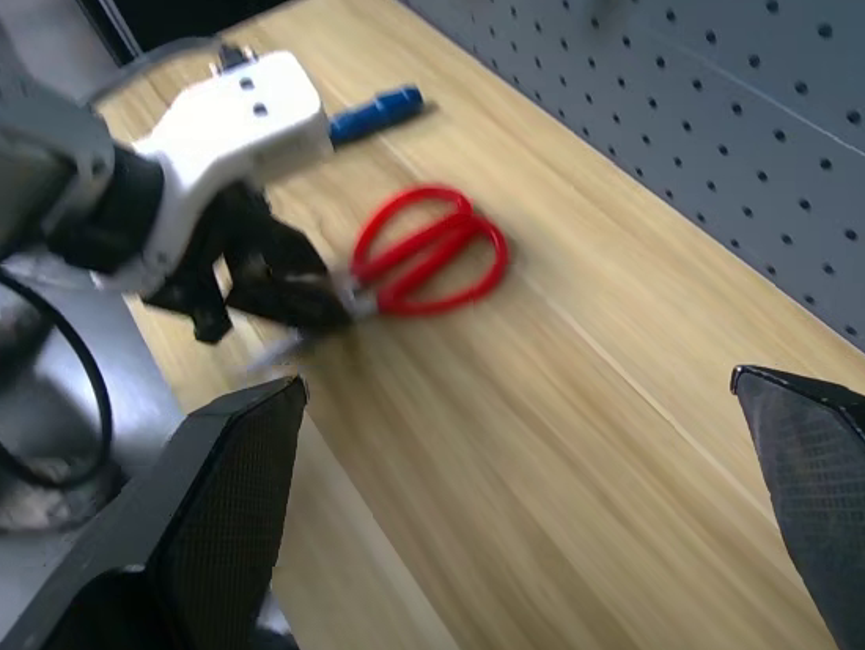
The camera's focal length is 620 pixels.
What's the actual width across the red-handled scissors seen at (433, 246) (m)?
Somewhere near 0.082 meters.
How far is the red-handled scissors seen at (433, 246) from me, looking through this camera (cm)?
Looks like 36.7 centimeters.
